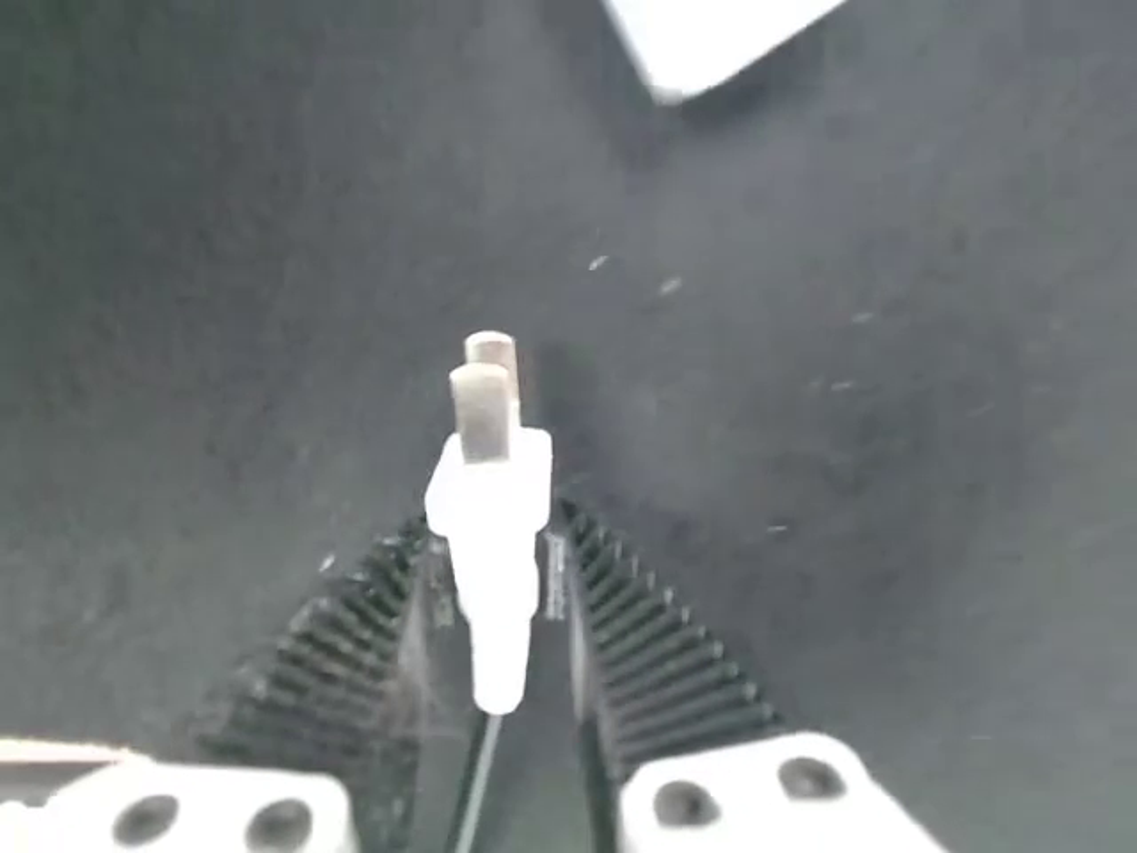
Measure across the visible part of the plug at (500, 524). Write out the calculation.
Actual size ≈ 1.7 cm
Edges: (426, 514), (541, 530)
Size in pixels = √((541 − 426)² + (530 − 514)²) = 116 px
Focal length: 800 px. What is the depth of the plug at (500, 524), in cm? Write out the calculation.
Distance from the camera = focal length × actual size / size in pixels = 800 × 1.7 / 116 = 11.7 cm
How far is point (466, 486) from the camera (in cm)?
11.1
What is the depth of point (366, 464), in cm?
12.7
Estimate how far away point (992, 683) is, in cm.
15.5
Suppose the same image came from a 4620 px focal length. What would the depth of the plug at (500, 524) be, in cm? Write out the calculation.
Distance from the camera = focal length × actual size / size in pixels = 4620 × 1.7 / 116 = 67.7 cm
